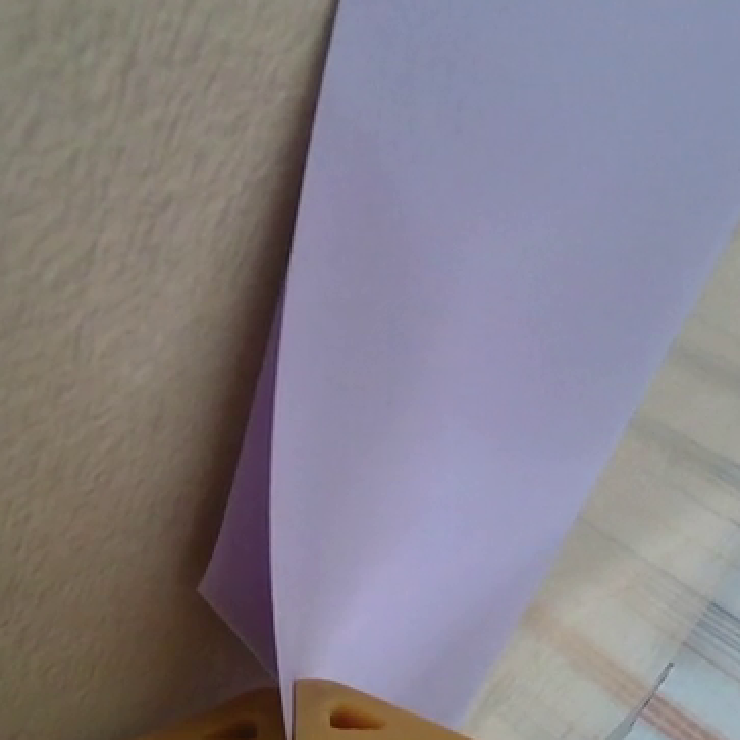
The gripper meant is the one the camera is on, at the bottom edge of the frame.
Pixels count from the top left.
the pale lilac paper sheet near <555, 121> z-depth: 0.08 m
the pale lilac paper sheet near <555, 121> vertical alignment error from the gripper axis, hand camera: up 0.06 m
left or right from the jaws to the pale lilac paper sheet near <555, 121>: right
